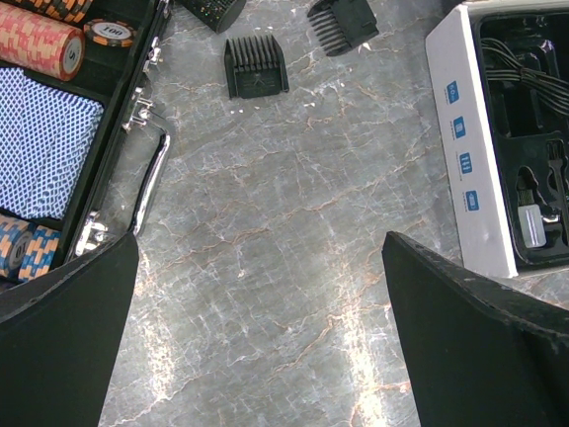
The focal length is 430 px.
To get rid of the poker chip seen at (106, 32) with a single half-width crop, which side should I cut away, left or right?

left

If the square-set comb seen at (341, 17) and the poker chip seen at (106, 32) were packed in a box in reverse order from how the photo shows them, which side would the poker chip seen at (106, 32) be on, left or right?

right

